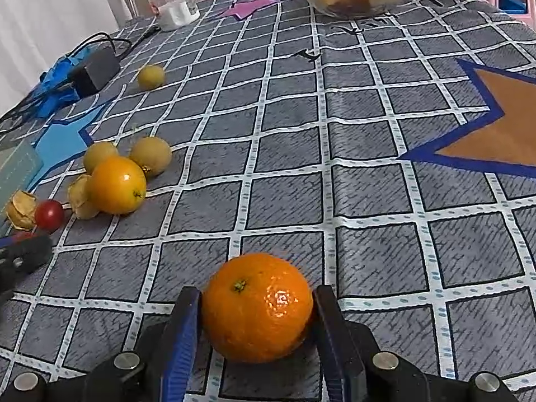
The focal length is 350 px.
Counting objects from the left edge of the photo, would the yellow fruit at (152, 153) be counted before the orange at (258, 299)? yes
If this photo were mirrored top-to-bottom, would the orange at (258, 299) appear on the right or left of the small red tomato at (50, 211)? right
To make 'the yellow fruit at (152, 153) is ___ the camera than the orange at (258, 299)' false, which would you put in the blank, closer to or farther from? closer to
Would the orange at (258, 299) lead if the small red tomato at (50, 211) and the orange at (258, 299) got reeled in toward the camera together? yes
